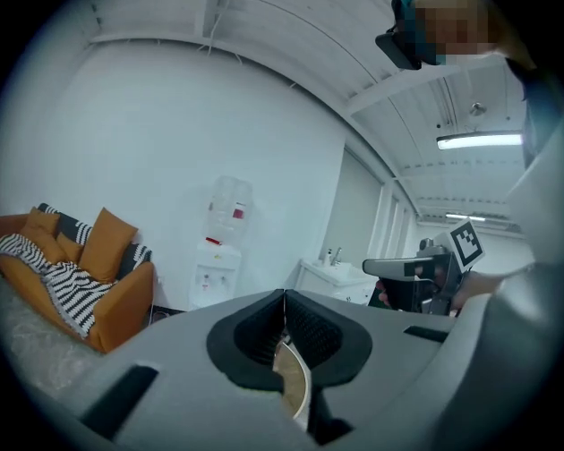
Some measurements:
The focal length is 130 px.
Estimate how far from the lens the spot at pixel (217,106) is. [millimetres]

Depth: 911 millimetres.

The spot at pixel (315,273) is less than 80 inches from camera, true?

yes

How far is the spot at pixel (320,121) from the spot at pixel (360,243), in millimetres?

Roughly 2076 millimetres in a straight line.

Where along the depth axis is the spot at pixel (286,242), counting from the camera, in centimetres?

That's 137 centimetres.

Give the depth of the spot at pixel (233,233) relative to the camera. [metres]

Roughly 0.89 metres from the viewpoint.

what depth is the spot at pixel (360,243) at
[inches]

Around 88 inches.

